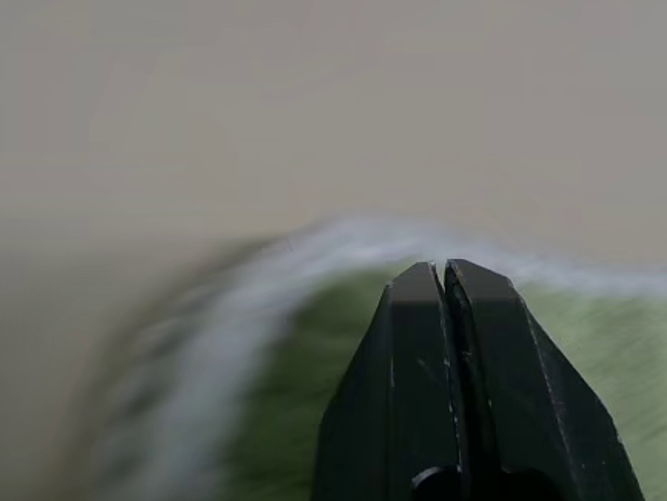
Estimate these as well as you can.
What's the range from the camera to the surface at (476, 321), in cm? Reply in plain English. The distance from the camera to the surface at (476, 321) is 7.3cm.
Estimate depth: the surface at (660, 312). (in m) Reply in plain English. The distance between the lens and the surface at (660, 312) is 0.117m.
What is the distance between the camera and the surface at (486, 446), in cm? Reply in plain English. Measured from the camera, the surface at (486, 446) is 6.1cm away.
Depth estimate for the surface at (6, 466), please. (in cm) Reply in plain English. The surface at (6, 466) lies at roughly 8.2cm from the camera.
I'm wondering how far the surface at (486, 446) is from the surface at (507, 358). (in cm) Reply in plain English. Measured in 3D, the distance from the surface at (507, 358) to the surface at (486, 446) is 1.1cm.
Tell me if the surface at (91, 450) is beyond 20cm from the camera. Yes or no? no
